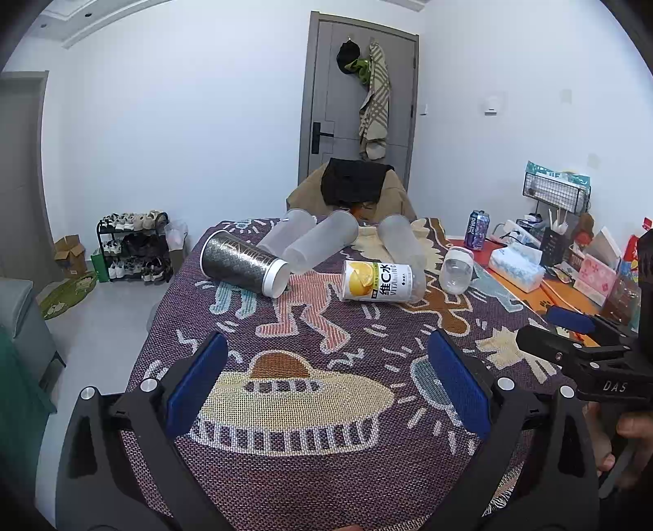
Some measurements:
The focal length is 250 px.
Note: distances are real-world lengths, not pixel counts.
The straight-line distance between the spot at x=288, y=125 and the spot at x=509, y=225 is 150.6 cm.
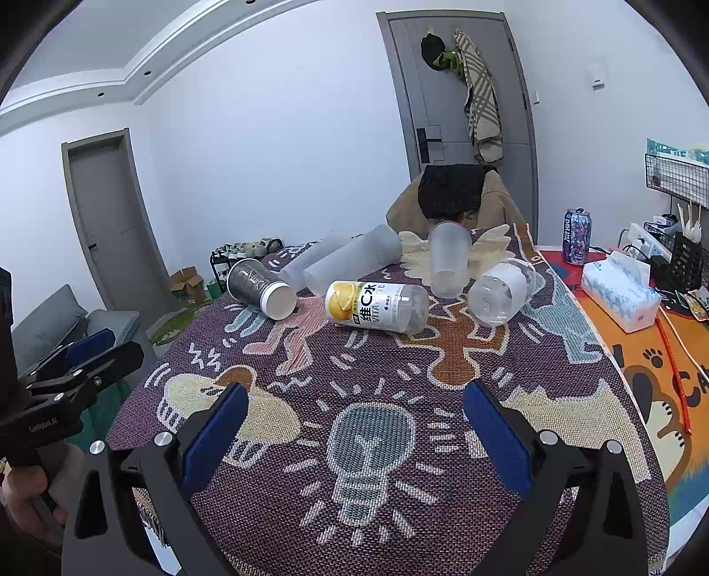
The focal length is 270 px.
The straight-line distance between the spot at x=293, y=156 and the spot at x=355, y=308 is 175.9 cm.
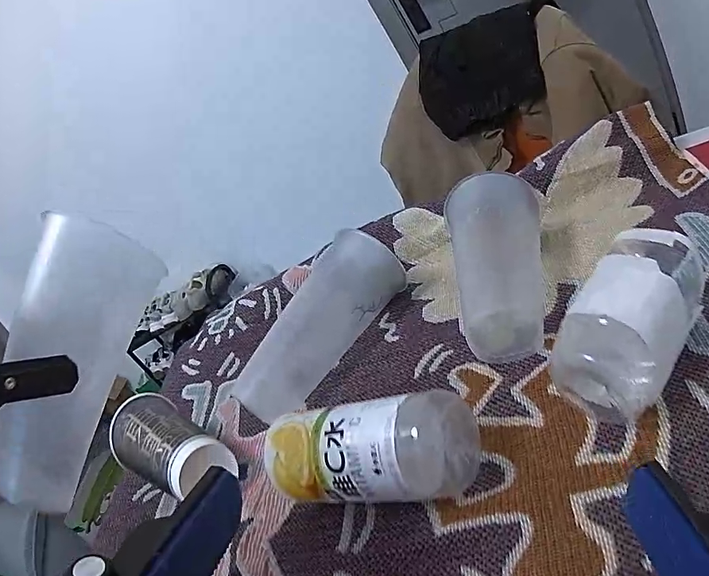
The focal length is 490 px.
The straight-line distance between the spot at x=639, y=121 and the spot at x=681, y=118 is 148.2 cm.
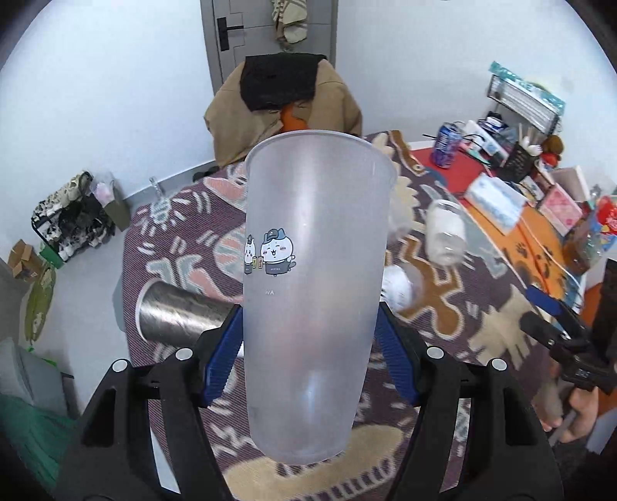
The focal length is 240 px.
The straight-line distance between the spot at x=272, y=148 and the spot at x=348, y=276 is 6.9 cm.
